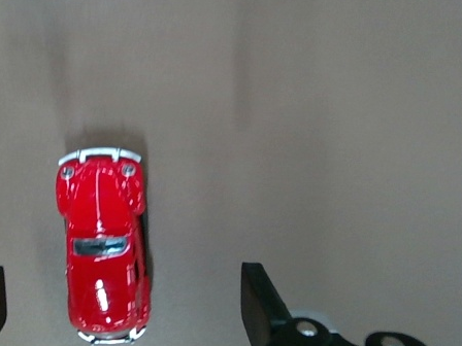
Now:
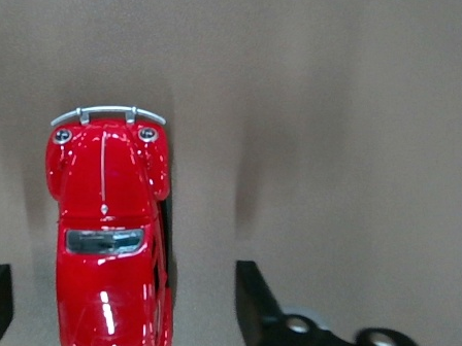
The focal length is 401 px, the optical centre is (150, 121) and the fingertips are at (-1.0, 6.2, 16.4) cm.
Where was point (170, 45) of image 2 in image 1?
[149, 100]
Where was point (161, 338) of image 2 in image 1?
[141, 311]
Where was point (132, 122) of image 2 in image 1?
[117, 160]
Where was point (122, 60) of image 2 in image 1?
[109, 114]
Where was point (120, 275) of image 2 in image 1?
[110, 269]
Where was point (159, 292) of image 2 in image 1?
[139, 279]
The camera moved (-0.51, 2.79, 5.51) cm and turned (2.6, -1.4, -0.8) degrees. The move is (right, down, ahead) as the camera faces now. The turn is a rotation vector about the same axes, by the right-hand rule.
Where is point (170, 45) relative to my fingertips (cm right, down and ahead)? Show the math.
In image 1: (149, 100)
Lens distortion: small
With the camera's turn undone = (149, 100) rotated by (-2.6, 1.4, 0.8) degrees = (159, 118)
Parallax in y = 118 - 45 = 73 px
Pixels from centre = 118 - 121 = -3 px
Depth = (focal length · move down - pixels from centre · move ahead) / parallax = (401 · 2.79 - (-3) · 5.51) / 73 = (1118.79 - (-16.53)) / 73 = 1135.32 / 73 = 15.6 cm
Right of the camera = (x - centre x) · depth / focal length = (170 - 150) · 15.6 / 401 = 0.8 cm
Down from the camera = (y - centre y) · depth / focal length = (45 - 121) · 15.6 / 401 = -3.0 cm
From the fingertips = (right, down, depth) - fingertips = (0.8, -3.0, 15.6) - (-1.0, 6.2, 16.4) = (1.8, -9.2, -0.8) cm
Is that point where the fingertips would close? no
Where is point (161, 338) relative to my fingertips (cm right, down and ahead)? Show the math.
In image 1: (141, 311)
Lens distortion: small
With the camera's turn undone = (141, 311) rotated by (-2.6, 1.4, 0.8) degrees = (148, 334)
Parallax in x = 148 - 161 = -13 px
Pixels from centre = 148 - 150 = -2 px
Depth = (focal length · move right - pixels from centre · move ahead) / parallax = (401 · (-0.51) - (-2) · 5.51) / (-13) = (-204.51 - (-11.02)) / (-13) = -193.49 / (-13) = 14.9 cm
Right of the camera = (x - centre x) · depth / focal length = (161 - 150) · 14.9 / 401 = 0.4 cm
Down from the camera = (y - centre y) · depth / focal length = (338 - 121) · 14.9 / 401 = 8.1 cm
From the fingertips = (right, down, depth) - fingertips = (0.4, 8.1, 14.9) - (-1.0, 6.2, 16.4) = (1.4, 1.9, -1.5) cm
Is that point where the fingertips would close? maybe
